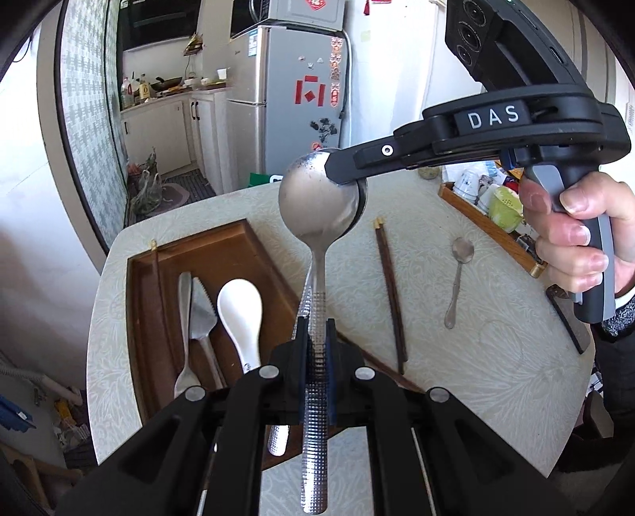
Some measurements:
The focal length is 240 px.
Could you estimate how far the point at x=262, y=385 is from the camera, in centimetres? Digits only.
7

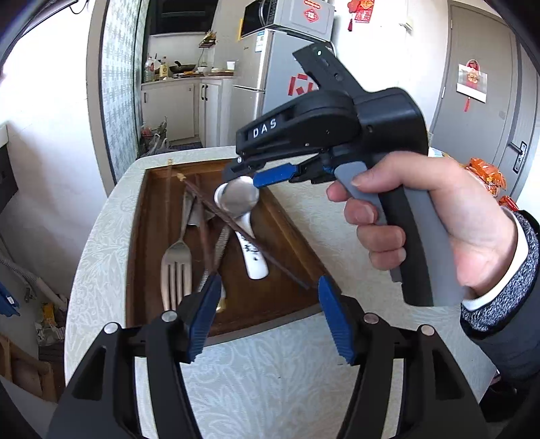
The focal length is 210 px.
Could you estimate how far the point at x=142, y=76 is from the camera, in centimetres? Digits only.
137

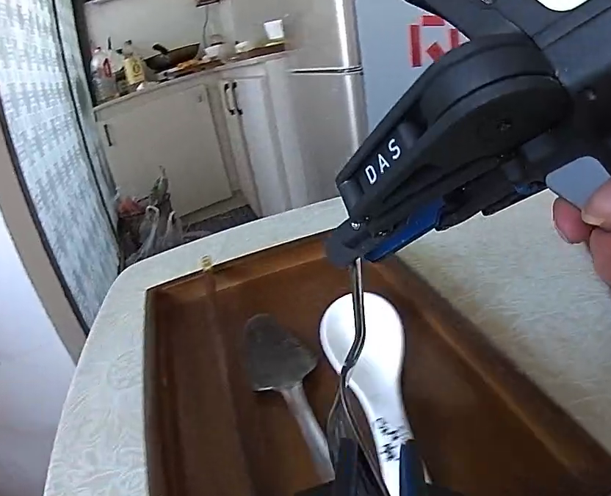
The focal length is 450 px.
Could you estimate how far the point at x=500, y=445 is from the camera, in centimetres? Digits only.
17

